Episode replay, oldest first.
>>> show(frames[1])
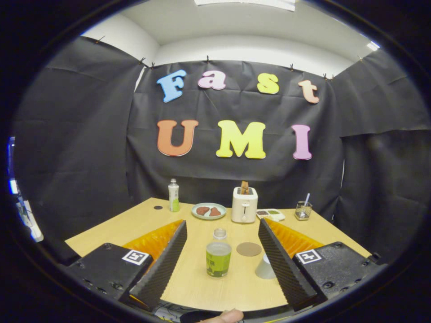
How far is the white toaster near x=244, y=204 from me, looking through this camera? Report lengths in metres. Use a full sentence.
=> The distance between the lens and the white toaster near x=244, y=204 is 0.641 m.
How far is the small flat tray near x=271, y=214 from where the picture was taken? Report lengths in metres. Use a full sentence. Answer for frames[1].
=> Looking through the camera, the small flat tray near x=271, y=214 is about 0.728 m away.
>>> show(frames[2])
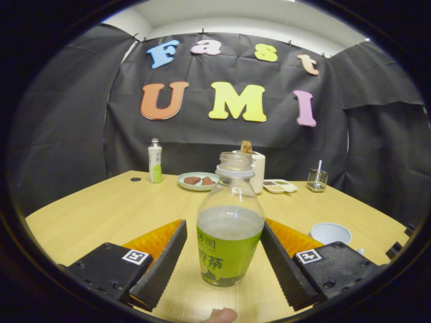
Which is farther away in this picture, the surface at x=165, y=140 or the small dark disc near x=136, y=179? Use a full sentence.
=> As for the surface at x=165, y=140 and the small dark disc near x=136, y=179, the farther away is the surface at x=165, y=140.
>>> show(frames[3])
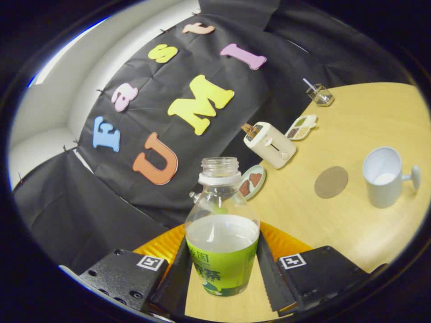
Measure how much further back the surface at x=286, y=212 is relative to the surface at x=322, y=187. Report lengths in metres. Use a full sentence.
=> Measured from the camera, the surface at x=286, y=212 sits behind the surface at x=322, y=187 by 0.054 m.
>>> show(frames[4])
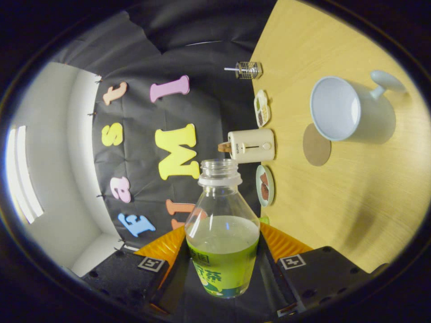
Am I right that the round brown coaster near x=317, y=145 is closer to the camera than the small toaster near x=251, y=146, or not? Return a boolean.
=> True
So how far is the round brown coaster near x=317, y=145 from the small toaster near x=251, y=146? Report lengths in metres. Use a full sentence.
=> Taking depth into account, the round brown coaster near x=317, y=145 and the small toaster near x=251, y=146 are 0.239 m apart.
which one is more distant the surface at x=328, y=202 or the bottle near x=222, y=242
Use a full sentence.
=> Between the surface at x=328, y=202 and the bottle near x=222, y=242, the more distant from the lens is the surface at x=328, y=202.
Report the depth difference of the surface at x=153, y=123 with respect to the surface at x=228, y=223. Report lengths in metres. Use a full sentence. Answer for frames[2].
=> The surface at x=153, y=123 is farther from the camera than the surface at x=228, y=223 by 0.685 m.
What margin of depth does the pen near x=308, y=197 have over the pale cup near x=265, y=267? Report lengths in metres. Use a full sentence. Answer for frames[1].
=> The range offset of the pen near x=308, y=197 beyond the pale cup near x=265, y=267 is 0.468 m.
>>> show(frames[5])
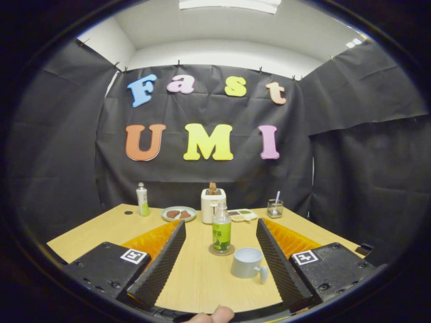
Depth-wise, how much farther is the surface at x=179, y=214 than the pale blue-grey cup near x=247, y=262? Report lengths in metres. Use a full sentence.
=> Depth-wise, the surface at x=179, y=214 exceeds the pale blue-grey cup near x=247, y=262 by 0.484 m.
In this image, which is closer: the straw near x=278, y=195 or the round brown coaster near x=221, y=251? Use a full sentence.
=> Of the straw near x=278, y=195 and the round brown coaster near x=221, y=251, the shallower in depth is the round brown coaster.
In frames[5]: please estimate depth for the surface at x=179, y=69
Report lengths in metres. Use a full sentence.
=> The depth of the surface at x=179, y=69 is 1.045 m.
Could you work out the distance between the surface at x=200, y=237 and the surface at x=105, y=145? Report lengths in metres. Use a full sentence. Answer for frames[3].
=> The distance from the surface at x=200, y=237 to the surface at x=105, y=145 is 1.172 m.
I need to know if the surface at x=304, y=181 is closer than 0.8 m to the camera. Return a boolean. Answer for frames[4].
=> True
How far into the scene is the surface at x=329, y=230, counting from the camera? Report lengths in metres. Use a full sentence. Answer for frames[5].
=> Relative to the camera, the surface at x=329, y=230 sits at a depth of 0.742 m.
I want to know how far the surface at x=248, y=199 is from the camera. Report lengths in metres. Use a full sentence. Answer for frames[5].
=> The scene depth at the surface at x=248, y=199 is 0.990 m.
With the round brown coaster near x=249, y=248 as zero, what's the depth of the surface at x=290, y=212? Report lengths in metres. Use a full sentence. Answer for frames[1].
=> The range offset of the surface at x=290, y=212 beyond the round brown coaster near x=249, y=248 is 0.369 m.
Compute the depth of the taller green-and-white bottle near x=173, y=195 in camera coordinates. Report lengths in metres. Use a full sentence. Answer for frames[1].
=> The distance from the camera to the taller green-and-white bottle near x=173, y=195 comes out to 0.752 m.
